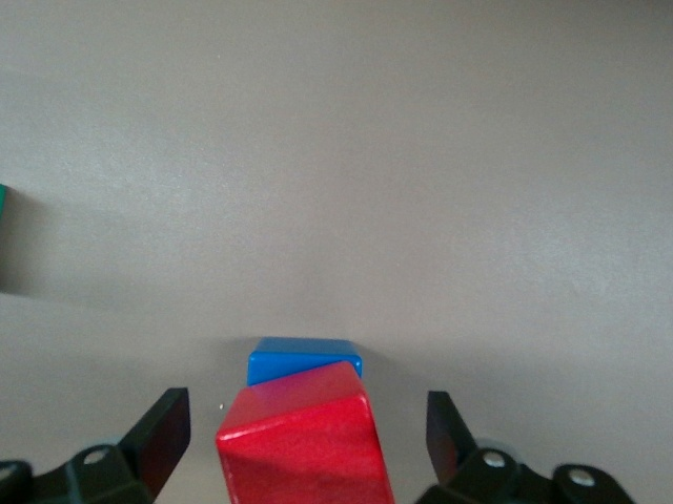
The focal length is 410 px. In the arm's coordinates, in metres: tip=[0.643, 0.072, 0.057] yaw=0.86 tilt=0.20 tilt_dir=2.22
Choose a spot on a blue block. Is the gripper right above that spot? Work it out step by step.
Blue block: pixel (304, 360)
Spot straight below the gripper: (312, 401)
Error right in the picture: about -0.003 m
Error up in the picture: about 0.013 m
Picture right, in the arm's axes = (cos(yaw), sin(yaw)) = (cos(0.86), sin(0.86)) = (0.652, 0.758)
Picture up, in the arm's axes = (-sin(yaw), cos(yaw)) = (-0.758, 0.652)
Move = error right * picture right + error up * picture up = -0.003 * (0.652, 0.758) + 0.013 * (-0.758, 0.652) = (-0.012, 0.006) m
Target = tip + move = (0.643, 0.072) + (-0.012, 0.006) = (0.631, 0.078) m
Distance to move = sqrt((-0.012)^2 + 0.006^2) = 0.013 m
Lined up (within 0.02 m)? 0.013 < 0.02, so yes
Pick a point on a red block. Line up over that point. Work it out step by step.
Red block: pixel (304, 441)
Spot straight below the gripper: (312, 401)
Error right in the picture: about -0.002 m
Error up in the picture: about -0.006 m
Picture right, in the arm's axes = (cos(yaw), sin(yaw)) = (cos(0.86), sin(0.86)) = (0.652, 0.758)
Picture up, in the arm's axes = (-sin(yaw), cos(yaw)) = (-0.758, 0.652)
Move = error right * picture right + error up * picture up = -0.002 * (0.652, 0.758) + (-0.006) * (-0.758, 0.652) = (0.003, -0.005) m
Target = tip + move = (0.643, 0.072) + (0.003, -0.005) = (0.646, 0.067) m
Distance to move = sqrt(0.003^2 + (-0.005)^2) = 0.006 m
Already lined up (within 0.02 m)? 0.006 < 0.02, so yes
